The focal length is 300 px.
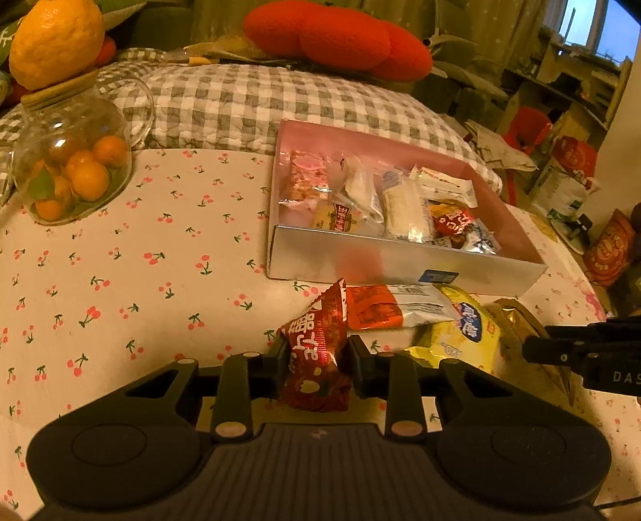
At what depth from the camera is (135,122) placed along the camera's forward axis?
0.266 meters

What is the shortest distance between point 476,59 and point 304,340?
7.497 ft

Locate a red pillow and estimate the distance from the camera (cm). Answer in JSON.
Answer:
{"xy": [341, 40], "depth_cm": 34.6}

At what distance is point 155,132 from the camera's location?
283mm

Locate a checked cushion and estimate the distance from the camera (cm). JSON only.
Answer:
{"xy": [261, 104], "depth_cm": 30.9}

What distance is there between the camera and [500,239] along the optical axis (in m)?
0.289

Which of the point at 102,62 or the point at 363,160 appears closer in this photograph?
the point at 363,160

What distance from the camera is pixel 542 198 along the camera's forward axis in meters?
1.307

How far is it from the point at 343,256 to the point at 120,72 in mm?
598

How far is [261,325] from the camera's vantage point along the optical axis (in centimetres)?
18.1

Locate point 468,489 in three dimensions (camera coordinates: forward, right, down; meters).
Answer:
(0.038, 0.027, 0.039)

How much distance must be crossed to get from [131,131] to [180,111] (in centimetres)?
6.4

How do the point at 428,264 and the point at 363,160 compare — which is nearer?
the point at 428,264

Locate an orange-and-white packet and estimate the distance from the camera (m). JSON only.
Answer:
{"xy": [393, 311], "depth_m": 0.178}

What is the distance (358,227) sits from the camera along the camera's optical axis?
223 millimetres

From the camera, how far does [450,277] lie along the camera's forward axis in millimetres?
215

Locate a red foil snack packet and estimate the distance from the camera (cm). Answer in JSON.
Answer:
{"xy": [317, 361], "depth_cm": 13.4}

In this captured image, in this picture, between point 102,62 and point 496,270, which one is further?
point 102,62

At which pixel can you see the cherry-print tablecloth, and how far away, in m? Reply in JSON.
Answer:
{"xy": [120, 281], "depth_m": 0.179}

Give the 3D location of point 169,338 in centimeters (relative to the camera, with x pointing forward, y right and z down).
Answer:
(16.2, -9.0, 4.0)

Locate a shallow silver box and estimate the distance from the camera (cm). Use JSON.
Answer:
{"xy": [401, 261], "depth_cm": 19.9}

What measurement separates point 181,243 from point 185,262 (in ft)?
0.068

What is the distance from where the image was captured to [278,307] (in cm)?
19.3
